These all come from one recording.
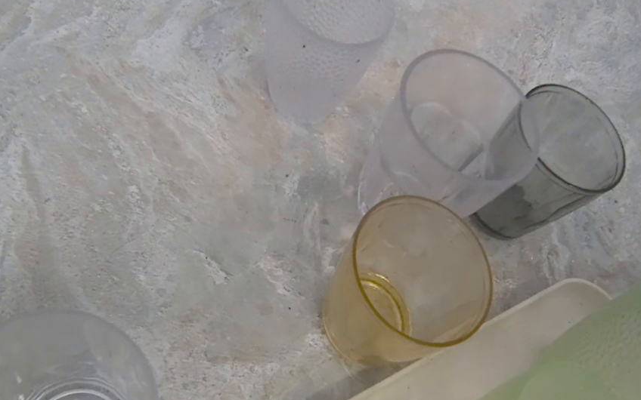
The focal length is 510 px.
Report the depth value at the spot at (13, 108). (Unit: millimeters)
308
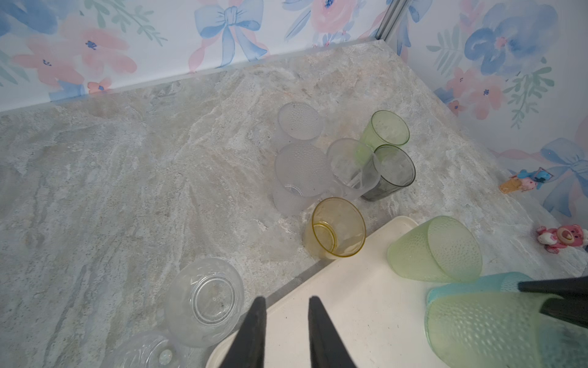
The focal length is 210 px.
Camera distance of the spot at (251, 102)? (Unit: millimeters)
428
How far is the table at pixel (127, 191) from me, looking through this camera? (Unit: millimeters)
306
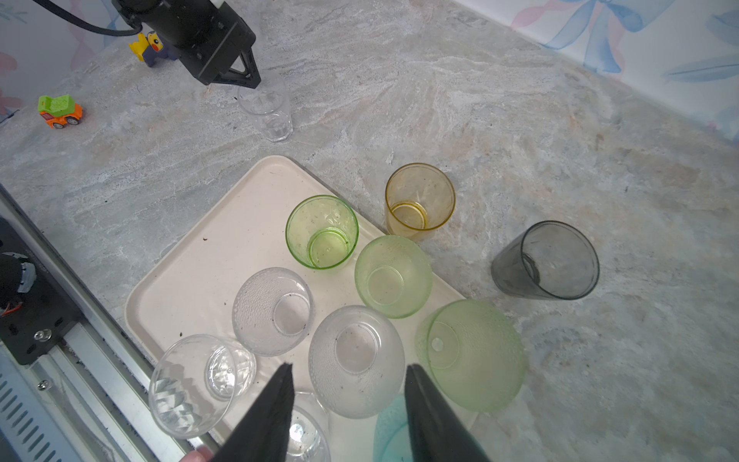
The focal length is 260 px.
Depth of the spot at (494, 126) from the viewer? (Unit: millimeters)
394
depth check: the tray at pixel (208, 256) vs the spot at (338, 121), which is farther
spot at (338, 121)
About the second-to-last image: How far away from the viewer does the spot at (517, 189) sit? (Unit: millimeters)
444
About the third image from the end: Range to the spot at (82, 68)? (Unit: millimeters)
336
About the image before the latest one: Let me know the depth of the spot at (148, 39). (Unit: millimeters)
366
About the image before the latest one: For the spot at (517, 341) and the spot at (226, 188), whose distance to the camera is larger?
spot at (226, 188)
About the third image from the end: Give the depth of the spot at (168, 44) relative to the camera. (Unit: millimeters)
367
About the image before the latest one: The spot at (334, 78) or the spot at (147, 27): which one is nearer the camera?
spot at (147, 27)
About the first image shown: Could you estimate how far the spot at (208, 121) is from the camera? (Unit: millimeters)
346
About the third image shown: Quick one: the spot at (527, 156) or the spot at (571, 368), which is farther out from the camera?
spot at (527, 156)
